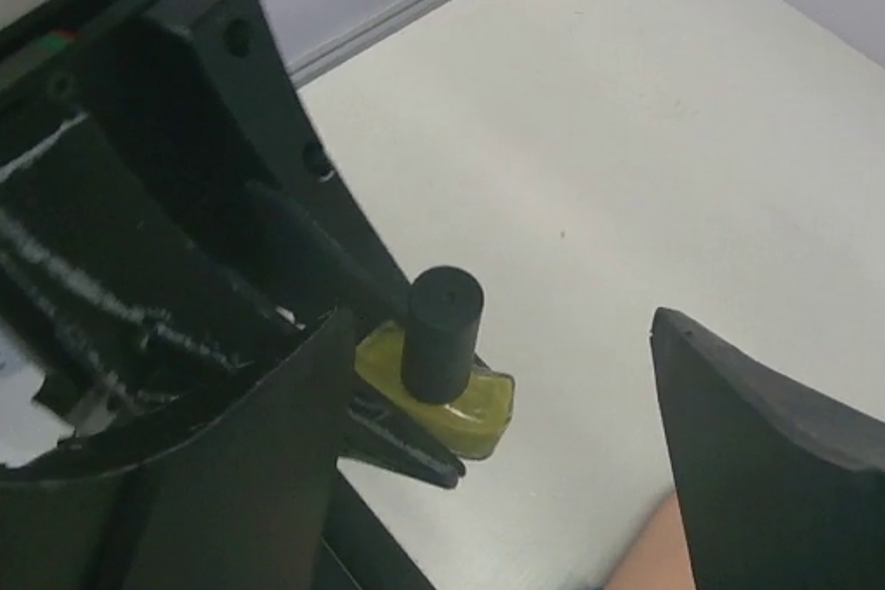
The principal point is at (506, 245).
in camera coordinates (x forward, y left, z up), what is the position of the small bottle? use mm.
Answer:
(144, 18, -26)
